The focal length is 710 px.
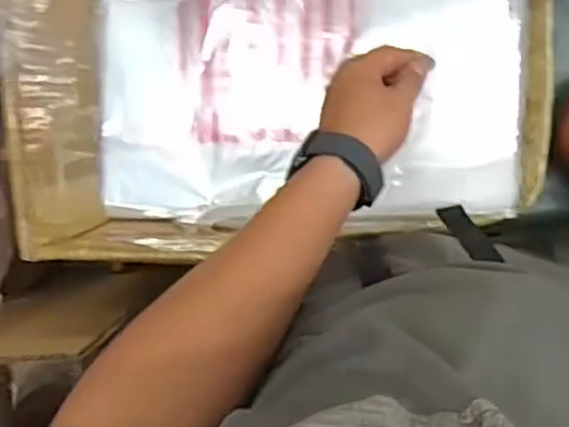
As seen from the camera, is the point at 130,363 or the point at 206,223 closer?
the point at 130,363

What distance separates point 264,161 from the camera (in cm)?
71.4

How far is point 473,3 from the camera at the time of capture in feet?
2.14

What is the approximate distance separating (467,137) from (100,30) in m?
0.36

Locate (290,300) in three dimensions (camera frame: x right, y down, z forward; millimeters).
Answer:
(8, 57, 487)

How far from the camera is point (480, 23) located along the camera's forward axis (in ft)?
2.16

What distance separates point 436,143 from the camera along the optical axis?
26.66 inches

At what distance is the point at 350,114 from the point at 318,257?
0.407 feet

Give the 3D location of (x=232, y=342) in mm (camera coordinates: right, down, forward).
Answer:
(-28, 79, 461)

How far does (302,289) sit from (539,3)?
0.36m

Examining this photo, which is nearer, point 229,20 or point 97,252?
point 97,252

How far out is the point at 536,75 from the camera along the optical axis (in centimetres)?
64.3

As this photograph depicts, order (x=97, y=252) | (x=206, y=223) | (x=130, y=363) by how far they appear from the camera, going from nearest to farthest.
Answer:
(x=130, y=363)
(x=97, y=252)
(x=206, y=223)

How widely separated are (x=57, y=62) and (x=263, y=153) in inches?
7.62

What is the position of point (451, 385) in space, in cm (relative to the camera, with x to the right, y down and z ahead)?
(7.0, 7.2, 29.3)

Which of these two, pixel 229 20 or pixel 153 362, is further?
pixel 229 20

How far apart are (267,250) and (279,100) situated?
266 mm

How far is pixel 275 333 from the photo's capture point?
481 millimetres

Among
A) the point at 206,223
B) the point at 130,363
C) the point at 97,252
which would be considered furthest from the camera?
the point at 206,223

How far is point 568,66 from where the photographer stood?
690mm

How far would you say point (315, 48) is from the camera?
0.69m

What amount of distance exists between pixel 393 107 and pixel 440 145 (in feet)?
0.43

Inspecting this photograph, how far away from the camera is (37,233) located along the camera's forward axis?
57.6 centimetres
